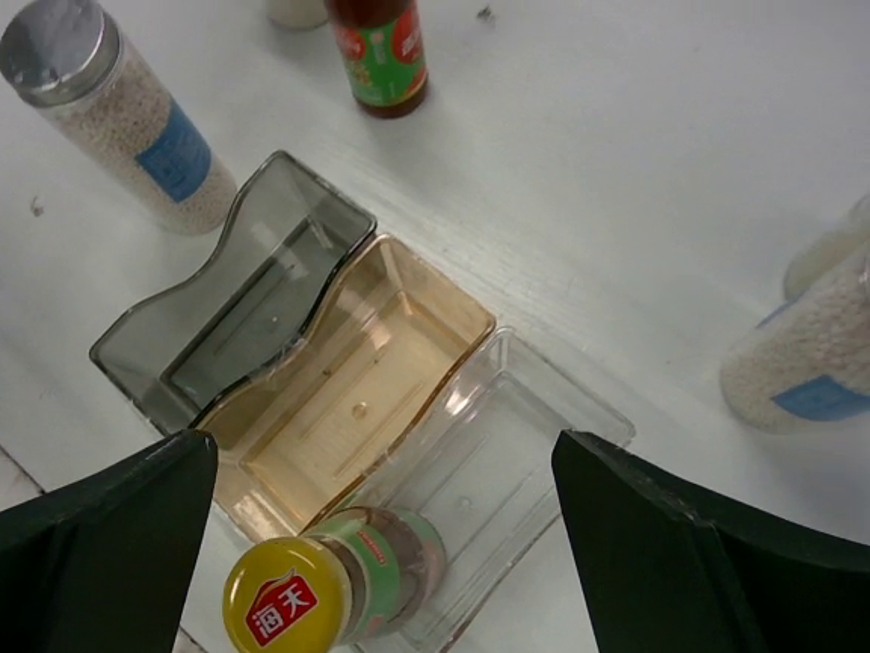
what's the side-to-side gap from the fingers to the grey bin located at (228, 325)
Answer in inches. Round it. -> 4in to the left.
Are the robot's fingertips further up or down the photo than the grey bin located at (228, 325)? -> Down.
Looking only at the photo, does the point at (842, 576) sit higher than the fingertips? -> No.
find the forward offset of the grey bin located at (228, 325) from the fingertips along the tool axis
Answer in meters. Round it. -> 0.19m.
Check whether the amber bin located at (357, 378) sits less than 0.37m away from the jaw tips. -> Yes.
